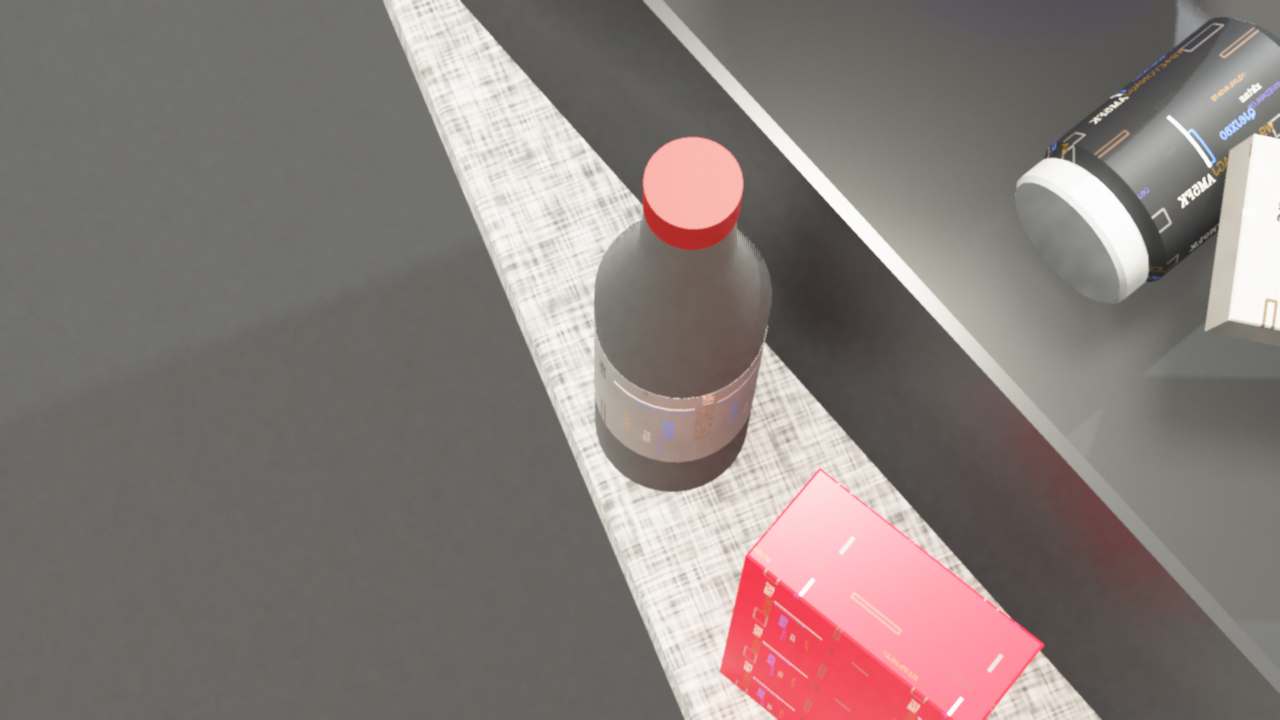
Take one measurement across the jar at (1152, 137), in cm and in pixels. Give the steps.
Actual size ≈ 6.3 cm
Endpoints: (1117, 92), (1219, 221)
Size in the image = √((1219 − 1117)² + (221 − 92)²) = 164 px
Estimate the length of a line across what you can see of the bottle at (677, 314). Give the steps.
Actual size ≈ 5.8 cm
Endpoints: (594, 314), (769, 314)
Size in the image = 769 − 594 = 175 px
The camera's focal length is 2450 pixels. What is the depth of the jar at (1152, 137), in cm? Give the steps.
Distance = focal length × actual size ÷ size in the image = 2450 × 6.3 ÷ 164 = 94.1 cm
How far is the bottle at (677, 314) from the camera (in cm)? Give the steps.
Distance = focal length × actual size ÷ size in the image = 2450 × 5.8 ÷ 175 = 81.2 cm
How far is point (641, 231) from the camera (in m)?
0.771
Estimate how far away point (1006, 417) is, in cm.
79.5
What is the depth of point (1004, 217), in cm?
98.4
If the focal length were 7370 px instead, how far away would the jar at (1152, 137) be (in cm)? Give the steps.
Distance = focal length × actual size ÷ size in the image = 7370 × 6.3 ÷ 164 = 283.1 cm
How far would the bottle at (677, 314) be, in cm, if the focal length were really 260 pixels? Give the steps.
Distance = focal length × actual size ÷ size in the image = 260 × 5.8 ÷ 175 = 8.6 cm
